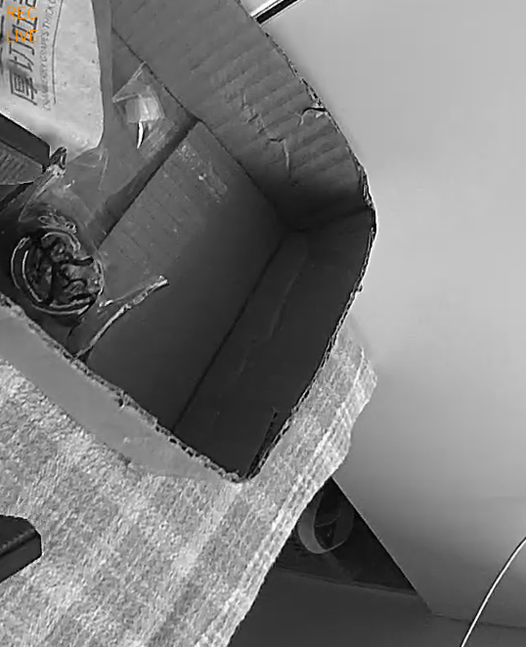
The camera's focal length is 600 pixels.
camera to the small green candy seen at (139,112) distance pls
About 25.7 centimeters.
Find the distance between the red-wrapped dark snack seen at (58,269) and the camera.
About 19.1 centimeters.
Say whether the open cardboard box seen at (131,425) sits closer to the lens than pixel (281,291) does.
Yes.
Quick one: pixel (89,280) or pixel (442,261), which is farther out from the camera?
Pixel (442,261).
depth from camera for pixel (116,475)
About 23.9 centimeters.
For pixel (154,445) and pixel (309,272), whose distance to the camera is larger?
Pixel (309,272).
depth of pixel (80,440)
About 23.0 centimeters.
